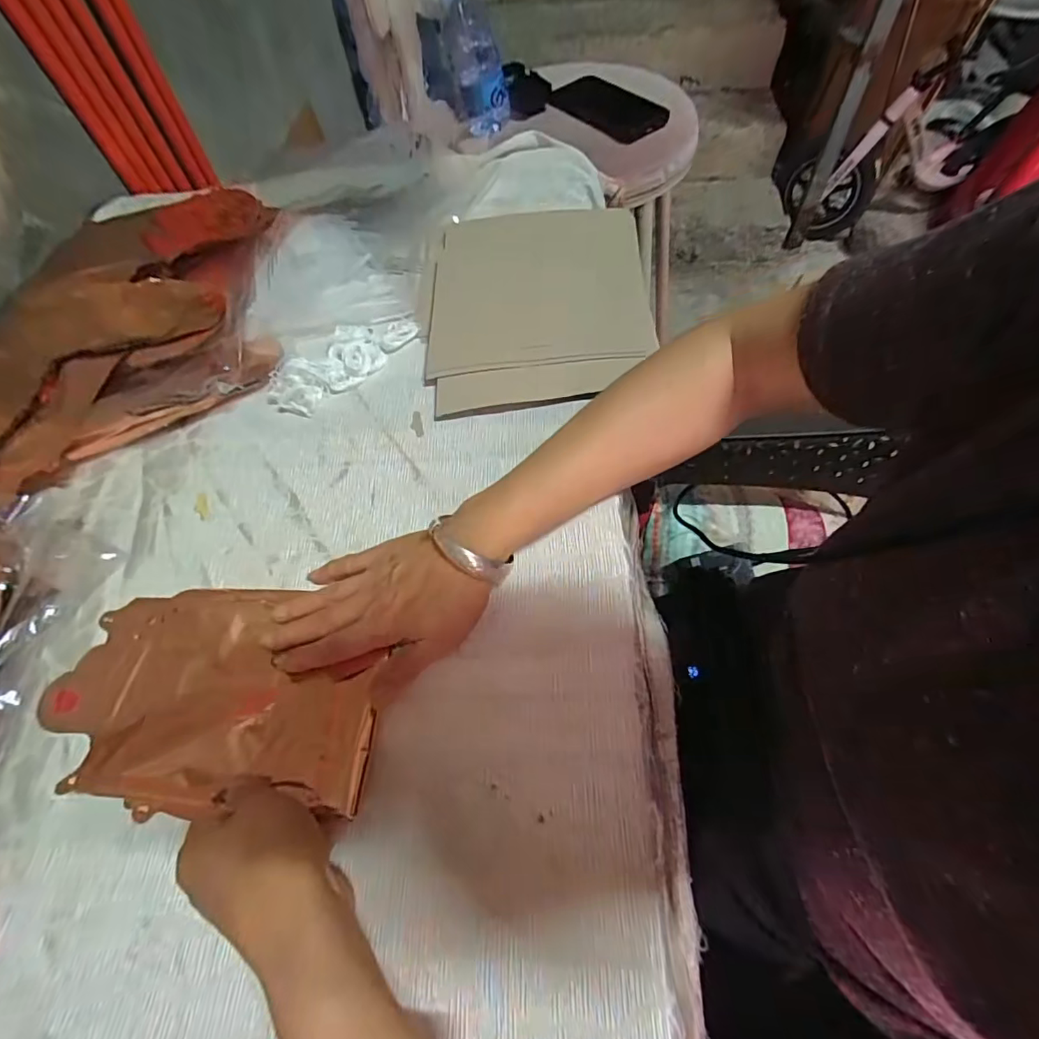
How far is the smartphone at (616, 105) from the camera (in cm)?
67.7
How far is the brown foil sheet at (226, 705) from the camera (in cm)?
33.8
